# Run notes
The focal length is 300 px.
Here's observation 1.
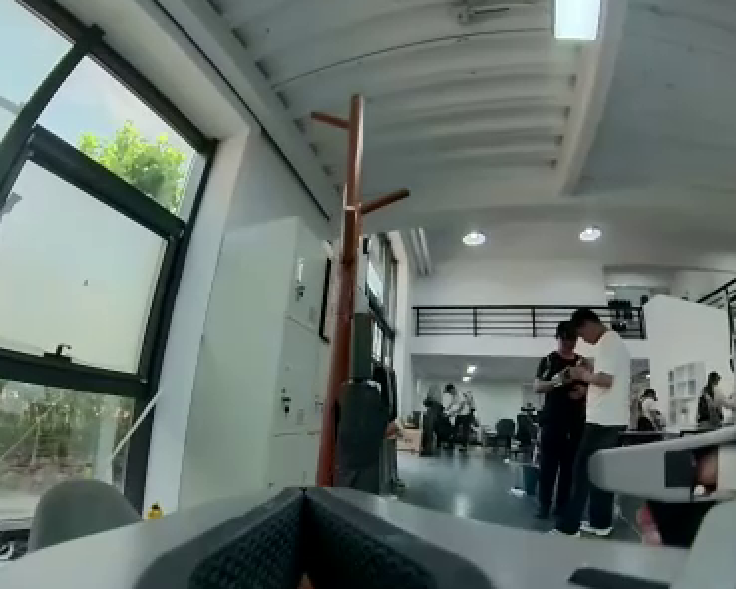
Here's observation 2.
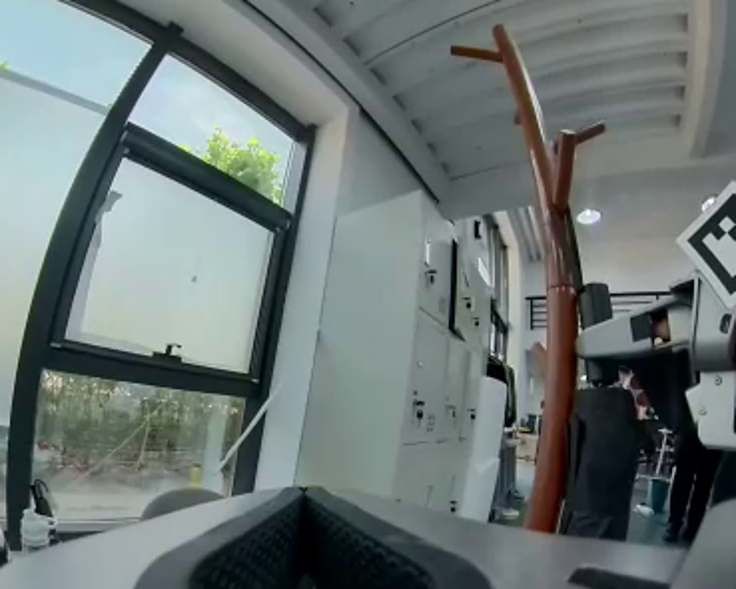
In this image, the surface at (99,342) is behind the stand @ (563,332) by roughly 0.46 m.
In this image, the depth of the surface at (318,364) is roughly 1.13 m.
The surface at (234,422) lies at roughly 1.16 m from the camera.
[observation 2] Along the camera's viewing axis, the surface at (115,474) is 0.71 m out.
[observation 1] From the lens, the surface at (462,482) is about 3.19 m away.
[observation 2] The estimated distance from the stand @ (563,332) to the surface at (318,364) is 0.96 m.
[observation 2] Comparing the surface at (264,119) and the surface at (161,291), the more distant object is the surface at (264,119).
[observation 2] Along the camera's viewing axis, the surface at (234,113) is 1.34 m out.
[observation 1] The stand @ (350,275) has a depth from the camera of 0.46 m.
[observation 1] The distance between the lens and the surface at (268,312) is 1.10 m.
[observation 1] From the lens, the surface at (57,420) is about 0.70 m away.
